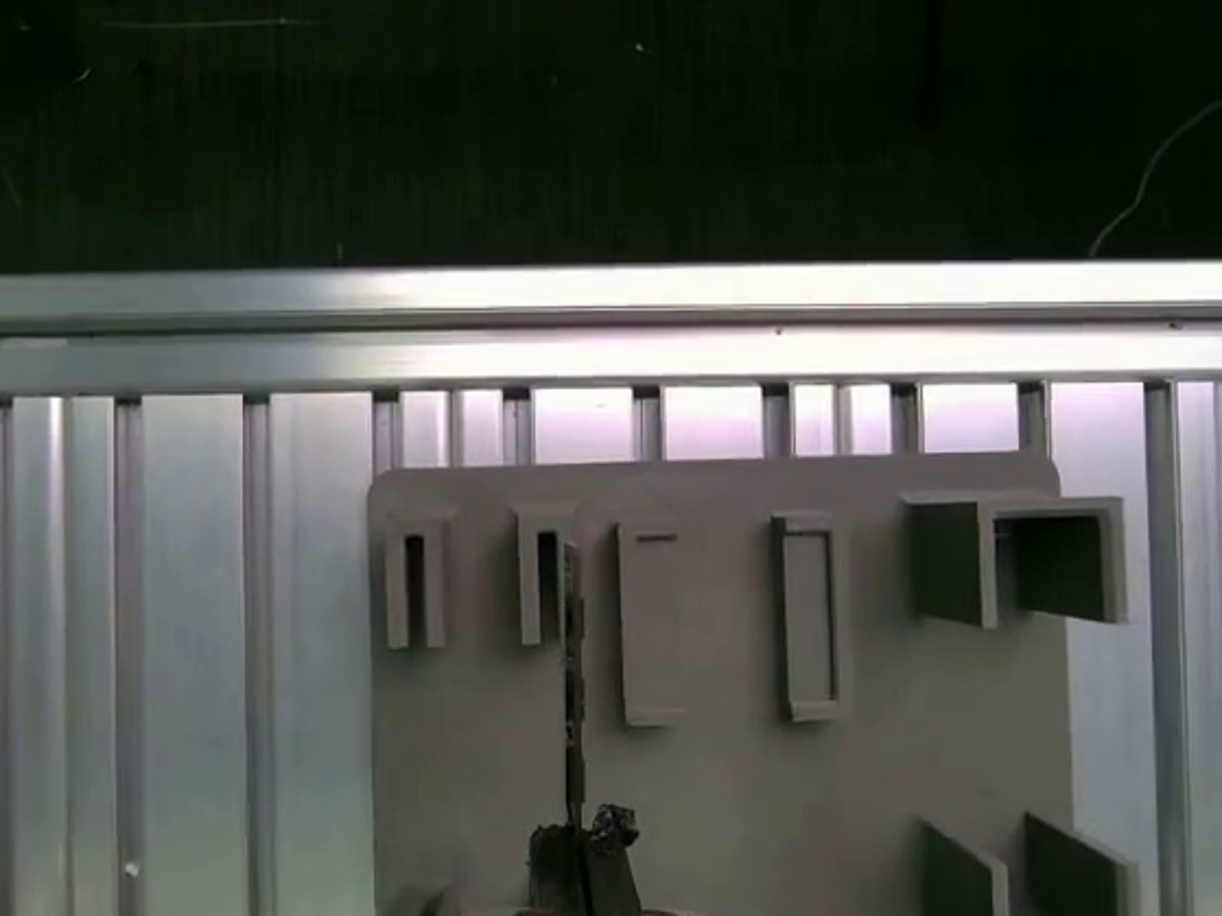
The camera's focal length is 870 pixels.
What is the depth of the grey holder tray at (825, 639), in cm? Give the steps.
Physical size ≈ 20.7 cm
Edges: (375, 747), (1068, 729)
Size in the image = √((1068 − 375)² + (747 − 729)²) = 693 px
Distance = focal length × physical size ÷ size in the image = 870 × 20.7 ÷ 693 = 26.0 cm
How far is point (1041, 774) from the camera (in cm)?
25.6
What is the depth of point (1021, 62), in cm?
109.5
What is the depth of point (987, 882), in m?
0.22
